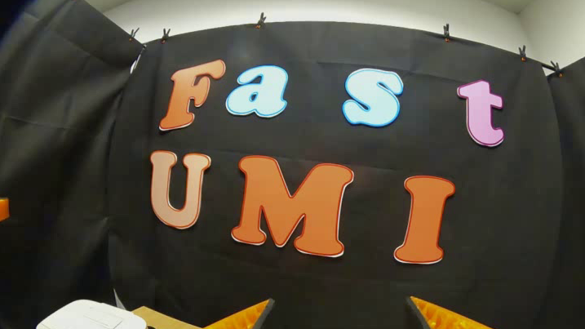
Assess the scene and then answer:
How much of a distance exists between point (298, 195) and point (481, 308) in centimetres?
74.7

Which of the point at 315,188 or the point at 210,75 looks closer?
the point at 315,188

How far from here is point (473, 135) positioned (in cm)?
68.2

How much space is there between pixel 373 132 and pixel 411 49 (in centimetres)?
41.4

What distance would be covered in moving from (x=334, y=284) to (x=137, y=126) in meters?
1.016

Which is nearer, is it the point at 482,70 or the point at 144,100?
the point at 482,70

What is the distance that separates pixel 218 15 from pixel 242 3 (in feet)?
0.453

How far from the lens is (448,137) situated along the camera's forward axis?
0.700 metres

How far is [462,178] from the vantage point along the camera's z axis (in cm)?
66.4

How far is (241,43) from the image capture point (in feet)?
3.088

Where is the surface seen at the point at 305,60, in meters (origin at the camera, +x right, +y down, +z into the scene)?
(0.032, -0.424, 0.865)

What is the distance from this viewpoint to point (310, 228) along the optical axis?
73.9cm

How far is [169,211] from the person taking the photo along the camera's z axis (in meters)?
0.867

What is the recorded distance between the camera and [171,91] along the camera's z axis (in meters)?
0.968

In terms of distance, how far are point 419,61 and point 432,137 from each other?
1.084 feet

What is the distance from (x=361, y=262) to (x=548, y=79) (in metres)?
1.127

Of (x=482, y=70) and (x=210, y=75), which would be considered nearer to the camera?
(x=482, y=70)

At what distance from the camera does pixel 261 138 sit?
2.735 feet

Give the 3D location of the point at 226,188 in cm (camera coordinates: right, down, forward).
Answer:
(-21.7, 8.3, 82.8)

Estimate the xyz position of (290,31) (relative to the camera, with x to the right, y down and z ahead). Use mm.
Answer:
(-35, -598, 912)

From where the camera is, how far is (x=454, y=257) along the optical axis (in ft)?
2.029
